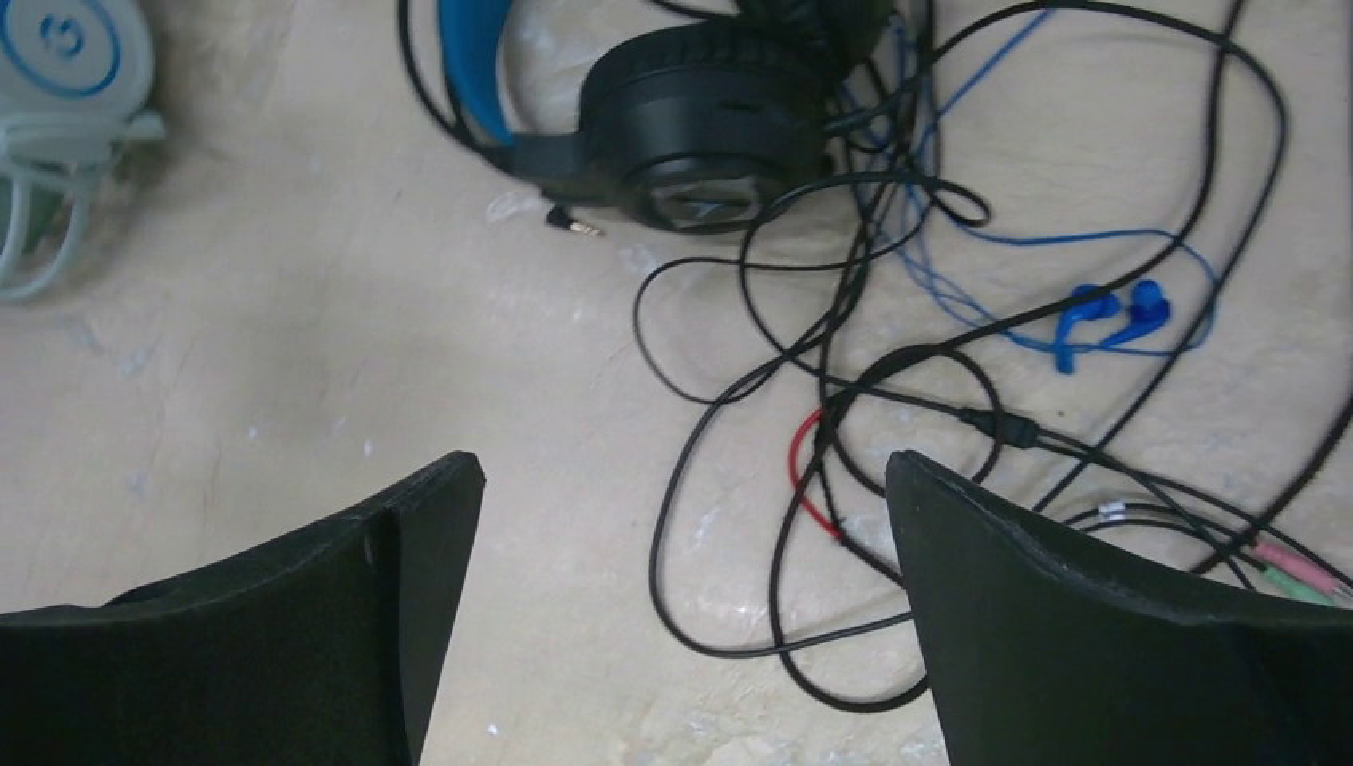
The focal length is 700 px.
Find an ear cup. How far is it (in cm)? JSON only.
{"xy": [702, 110], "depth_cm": 24.3}
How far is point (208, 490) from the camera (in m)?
0.39
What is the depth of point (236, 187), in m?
0.38
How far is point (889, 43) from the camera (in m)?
0.32
